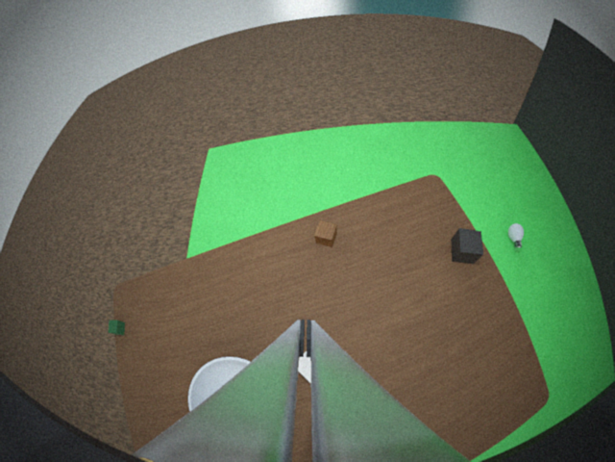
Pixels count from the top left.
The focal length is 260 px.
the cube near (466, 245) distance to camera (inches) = 11.3
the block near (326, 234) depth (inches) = 13.2
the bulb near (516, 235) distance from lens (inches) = 11.7
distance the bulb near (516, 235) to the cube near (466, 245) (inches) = 4.2
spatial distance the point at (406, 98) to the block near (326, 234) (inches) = 77.0
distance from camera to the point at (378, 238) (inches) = 13.7
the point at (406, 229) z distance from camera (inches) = 13.7
